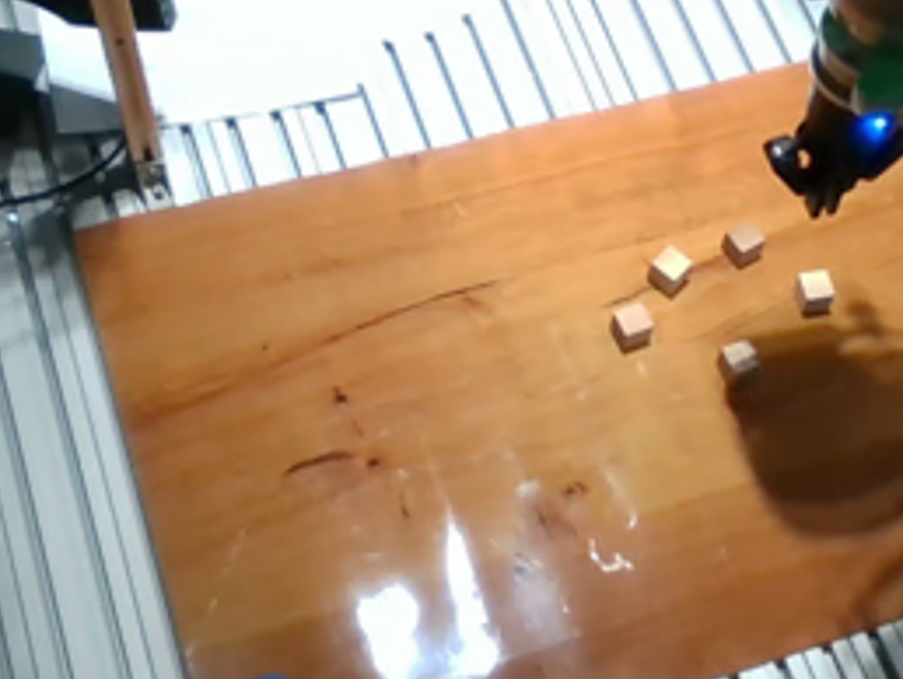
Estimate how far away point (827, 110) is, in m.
1.209
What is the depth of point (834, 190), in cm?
131.6
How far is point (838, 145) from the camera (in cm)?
124.8
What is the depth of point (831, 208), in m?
1.338
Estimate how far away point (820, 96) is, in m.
1.210
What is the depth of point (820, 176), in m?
1.298
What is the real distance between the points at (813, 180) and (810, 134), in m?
0.058
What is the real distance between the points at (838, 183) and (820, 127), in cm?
9.0
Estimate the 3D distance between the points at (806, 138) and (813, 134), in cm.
0.7
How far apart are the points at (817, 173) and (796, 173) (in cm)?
3.3
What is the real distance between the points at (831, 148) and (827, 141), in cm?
0.9
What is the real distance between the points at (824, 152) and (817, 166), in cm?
4.3
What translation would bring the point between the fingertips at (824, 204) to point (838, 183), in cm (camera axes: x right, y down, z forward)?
0.6, -1.3, -3.5
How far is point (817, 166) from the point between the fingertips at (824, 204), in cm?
5.4
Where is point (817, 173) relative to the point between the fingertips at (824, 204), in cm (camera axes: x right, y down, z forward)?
-1.3, -2.0, -5.0
